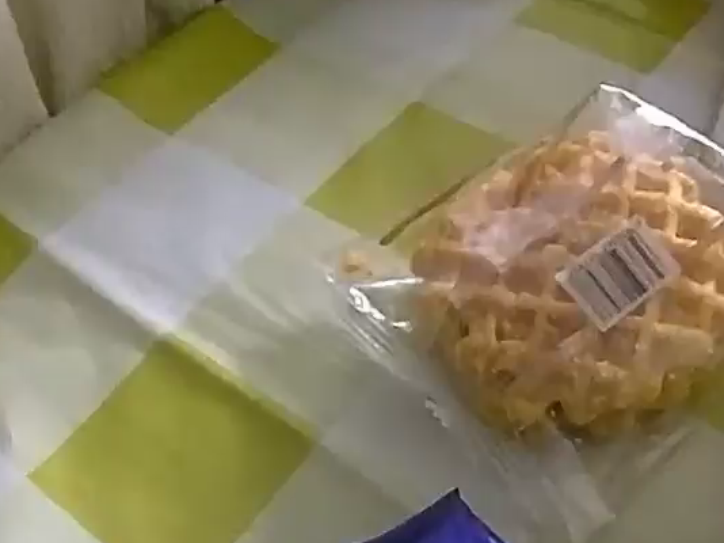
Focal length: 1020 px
estimated width of the waffle at column 511, row 335 (centimetres): 7.9
the waffle at column 511, row 335 depth from viewpoint (centimetres): 24.5
